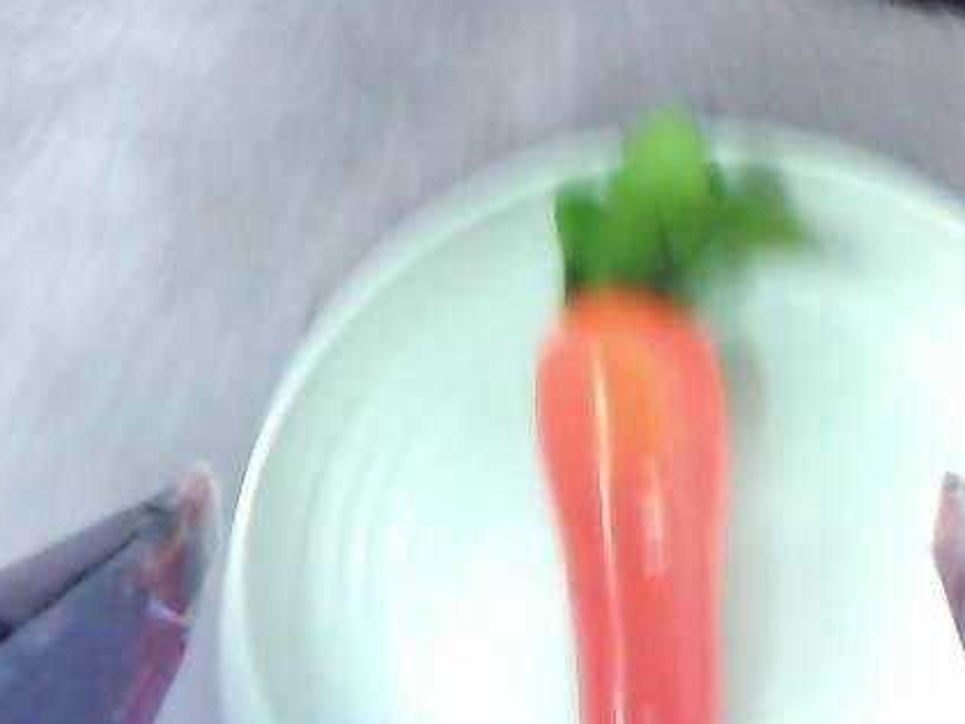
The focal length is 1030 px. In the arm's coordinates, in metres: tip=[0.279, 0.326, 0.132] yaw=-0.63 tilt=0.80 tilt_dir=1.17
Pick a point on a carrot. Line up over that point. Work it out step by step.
Carrot: pixel (635, 493)
Spot straight below the gripper: (669, 592)
Gap right in the image ≈ -0.006 m
Gap up in the image ≈ 0.019 m
Image right, in the arm's axes = (cos(yaw), sin(yaw)) = (cos(-0.63), sin(-0.63)) = (0.808, -0.589)
Image up, in the arm's axes = (-sin(yaw), cos(yaw)) = (0.589, 0.808)
Move = gap right × image right + gap up × image up = -0.006 × (0.808, -0.589) + 0.019 × (0.589, 0.808) = (0.006, 0.019) m
Goal = tip + move = (0.279, 0.326) + (0.006, 0.019) = (0.285, 0.345) m
Length of the move = √(0.006² + 0.019²) = 0.01992 m
Already lined up (within 0.02 m)? 0.01992 < 0.02, so yes
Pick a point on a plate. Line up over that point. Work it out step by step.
Plate: pixel (380, 515)
Spot straight below the gripper: (669, 592)
Gap right in the image ≈ -0.076 m
Gap up in the image ≈ 0.023 m
Image right, in the arm's axes = (cos(yaw), sin(yaw)) = (cos(-0.63), sin(-0.63)) = (0.808, -0.589)
Image up, in the arm's axes = (-sin(yaw), cos(yaw)) = (0.589, 0.808)
Move = gap right × image right + gap up × image up = -0.076 × (0.808, -0.589) + 0.023 × (0.589, 0.808) = (-0.048, 0.063) m
Goal = tip + move = (0.279, 0.326) + (-0.048, 0.063) = (0.231, 0.389) m
Length of the move = √((-0.048)² + 0.063²) = 0.079 m
Already lined up (within 0.02 m)? 0.079 ≥ 0.02, so no
